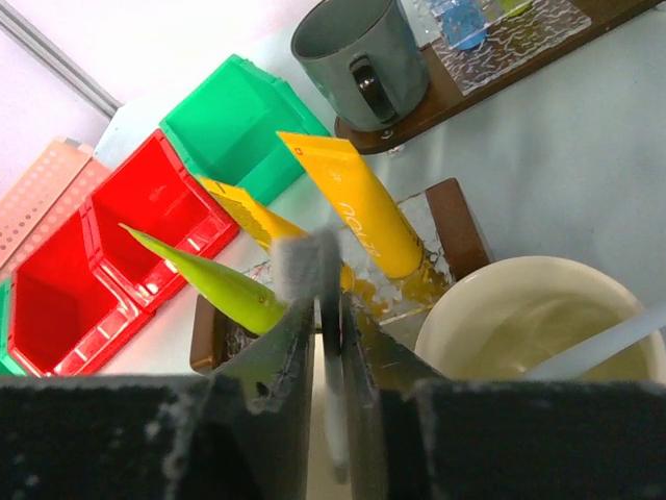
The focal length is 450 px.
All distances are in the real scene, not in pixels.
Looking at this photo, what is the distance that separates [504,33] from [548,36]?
0.036 metres

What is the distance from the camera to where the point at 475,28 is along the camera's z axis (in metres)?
0.309

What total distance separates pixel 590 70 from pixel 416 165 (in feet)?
0.464

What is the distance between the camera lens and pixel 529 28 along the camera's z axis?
342mm

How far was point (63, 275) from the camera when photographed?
0.531 meters

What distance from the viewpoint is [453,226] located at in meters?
0.228

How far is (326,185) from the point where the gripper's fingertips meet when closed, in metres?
0.078

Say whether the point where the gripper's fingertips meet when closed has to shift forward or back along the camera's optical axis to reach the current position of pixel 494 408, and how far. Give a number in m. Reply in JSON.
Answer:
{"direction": "back", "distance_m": 0.116}

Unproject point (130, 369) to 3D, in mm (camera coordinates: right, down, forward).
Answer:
(-197, 116, 430)

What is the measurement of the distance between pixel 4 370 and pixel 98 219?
24.2 centimetres

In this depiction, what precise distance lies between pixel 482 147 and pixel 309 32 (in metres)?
0.169

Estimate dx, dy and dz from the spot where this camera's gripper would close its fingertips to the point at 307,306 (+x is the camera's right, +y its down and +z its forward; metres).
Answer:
(-0.005, -0.001, -0.021)

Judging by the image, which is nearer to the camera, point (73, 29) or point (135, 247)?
point (135, 247)

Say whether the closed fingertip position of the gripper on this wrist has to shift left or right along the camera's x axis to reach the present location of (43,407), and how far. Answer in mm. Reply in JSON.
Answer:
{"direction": "left", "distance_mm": 20}

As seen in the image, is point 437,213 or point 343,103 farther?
point 343,103

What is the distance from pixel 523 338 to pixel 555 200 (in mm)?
118

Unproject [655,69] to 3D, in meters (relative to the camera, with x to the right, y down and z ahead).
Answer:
(0.217, -0.122, 0.301)

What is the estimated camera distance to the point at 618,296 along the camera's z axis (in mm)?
163

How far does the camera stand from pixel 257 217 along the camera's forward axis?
0.206m

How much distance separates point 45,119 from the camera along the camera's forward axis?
2.647 ft

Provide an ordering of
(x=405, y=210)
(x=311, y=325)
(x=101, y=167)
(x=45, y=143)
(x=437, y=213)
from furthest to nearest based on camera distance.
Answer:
(x=45, y=143)
(x=101, y=167)
(x=405, y=210)
(x=437, y=213)
(x=311, y=325)

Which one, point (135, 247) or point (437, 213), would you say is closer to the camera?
point (437, 213)

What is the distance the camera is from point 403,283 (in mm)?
243

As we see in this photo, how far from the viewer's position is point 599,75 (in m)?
0.322

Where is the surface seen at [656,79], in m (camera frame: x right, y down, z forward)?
(0.214, -0.113, 0.296)

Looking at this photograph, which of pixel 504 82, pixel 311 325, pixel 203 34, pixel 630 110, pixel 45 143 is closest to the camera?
pixel 311 325

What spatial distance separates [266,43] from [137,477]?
2.331 feet
